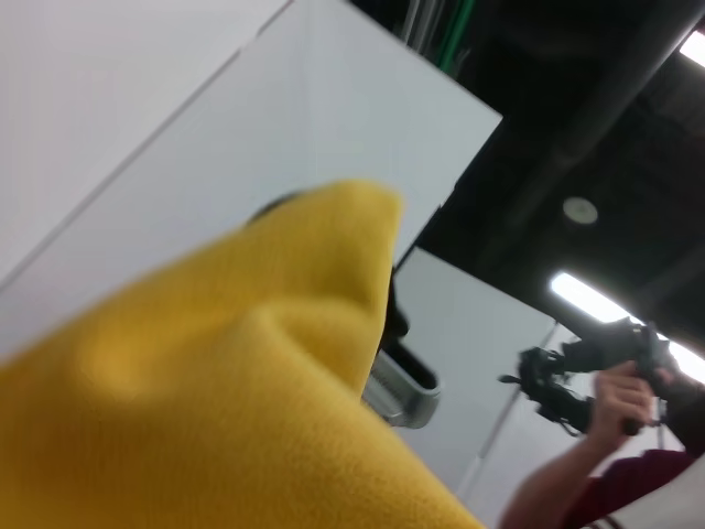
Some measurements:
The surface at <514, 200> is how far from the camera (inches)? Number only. 143.4
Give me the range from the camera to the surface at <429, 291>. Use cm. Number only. 164.8
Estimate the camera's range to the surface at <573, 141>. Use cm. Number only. 304.2
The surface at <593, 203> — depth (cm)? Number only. 341.9
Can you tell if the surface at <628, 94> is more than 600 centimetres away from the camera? no
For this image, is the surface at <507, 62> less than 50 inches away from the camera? no
